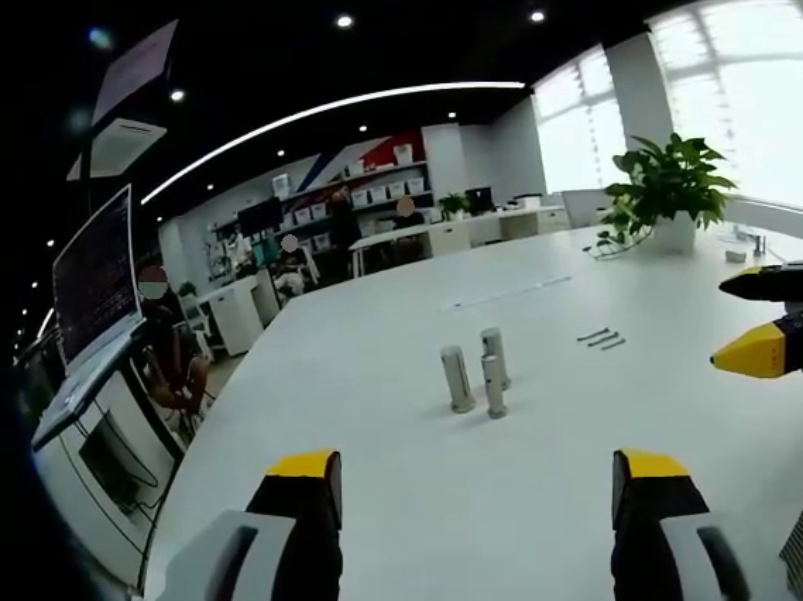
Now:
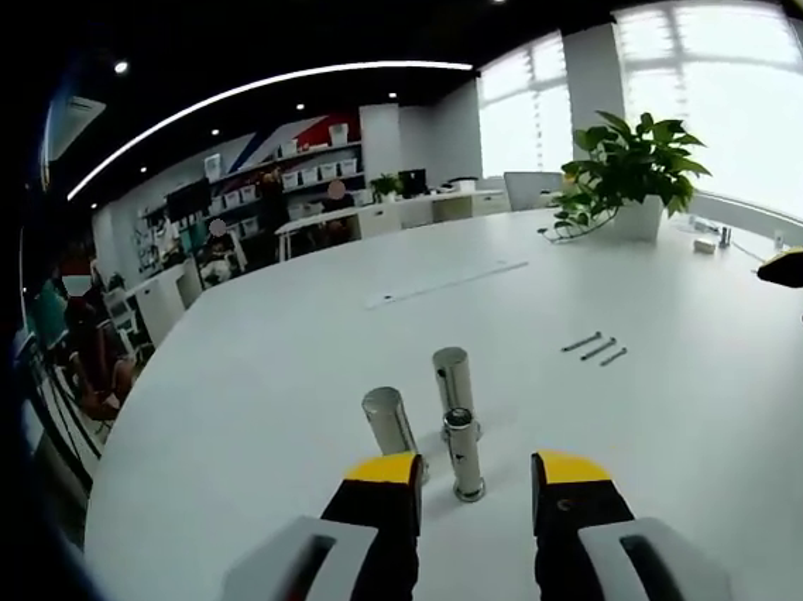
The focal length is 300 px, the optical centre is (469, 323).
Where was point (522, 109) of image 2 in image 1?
[578, 124]
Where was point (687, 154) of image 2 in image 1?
[713, 169]
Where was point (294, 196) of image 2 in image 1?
[364, 214]
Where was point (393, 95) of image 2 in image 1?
[452, 115]
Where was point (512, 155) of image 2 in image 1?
[574, 171]
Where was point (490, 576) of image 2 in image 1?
[500, 456]
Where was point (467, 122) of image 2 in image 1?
[527, 139]
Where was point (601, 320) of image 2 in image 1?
[614, 320]
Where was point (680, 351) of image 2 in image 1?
[671, 342]
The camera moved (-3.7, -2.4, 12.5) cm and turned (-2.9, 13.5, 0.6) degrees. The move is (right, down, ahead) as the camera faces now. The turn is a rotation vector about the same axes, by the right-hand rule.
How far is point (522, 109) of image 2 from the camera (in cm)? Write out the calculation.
In image 1: (578, 124)
Lens distortion: too large to triangulate
Depth by eye ≈ 309.9 cm
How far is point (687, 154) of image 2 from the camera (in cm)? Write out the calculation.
In image 1: (713, 169)
Lens distortion: too large to triangulate
Depth by eye ≈ 53.1 cm
